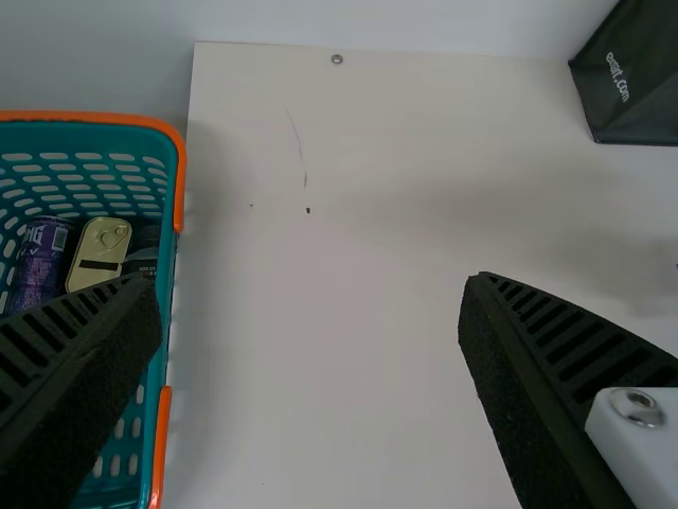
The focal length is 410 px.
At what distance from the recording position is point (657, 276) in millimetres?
447

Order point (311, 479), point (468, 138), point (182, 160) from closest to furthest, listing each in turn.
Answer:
point (311, 479) → point (182, 160) → point (468, 138)

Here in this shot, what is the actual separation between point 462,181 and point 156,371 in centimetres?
35.9

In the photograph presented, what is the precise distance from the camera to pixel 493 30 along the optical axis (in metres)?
0.502

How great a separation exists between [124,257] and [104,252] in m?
0.024

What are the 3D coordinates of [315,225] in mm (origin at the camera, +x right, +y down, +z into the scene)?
(-25, -23, 426)

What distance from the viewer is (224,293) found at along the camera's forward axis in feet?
1.283

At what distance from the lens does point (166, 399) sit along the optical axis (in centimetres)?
29.6

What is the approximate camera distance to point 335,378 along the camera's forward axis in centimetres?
37.3

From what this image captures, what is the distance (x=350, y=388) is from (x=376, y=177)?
222 millimetres

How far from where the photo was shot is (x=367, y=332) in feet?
1.285

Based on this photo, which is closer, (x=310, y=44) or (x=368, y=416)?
(x=368, y=416)

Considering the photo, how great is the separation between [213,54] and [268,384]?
0.385 metres

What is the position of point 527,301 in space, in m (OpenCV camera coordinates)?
(0.044, 0.013, 0.097)

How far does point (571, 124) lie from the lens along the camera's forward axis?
1.682 feet

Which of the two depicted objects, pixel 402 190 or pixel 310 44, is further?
pixel 310 44

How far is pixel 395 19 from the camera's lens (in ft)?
1.578

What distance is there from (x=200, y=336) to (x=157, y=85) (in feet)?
1.210

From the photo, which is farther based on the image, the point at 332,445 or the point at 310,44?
the point at 310,44

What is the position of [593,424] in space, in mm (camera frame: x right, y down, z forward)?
(40, 28, 65)

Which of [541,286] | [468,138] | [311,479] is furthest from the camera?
[468,138]

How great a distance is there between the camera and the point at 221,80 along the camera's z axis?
1.577 ft

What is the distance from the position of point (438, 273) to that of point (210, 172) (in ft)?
0.852
